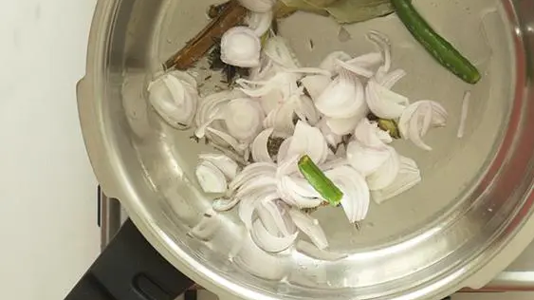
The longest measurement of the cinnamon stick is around 5.0 cm.
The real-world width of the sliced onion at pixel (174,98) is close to 3.0 cm.
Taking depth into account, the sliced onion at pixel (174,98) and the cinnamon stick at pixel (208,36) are 3.5 cm apart.
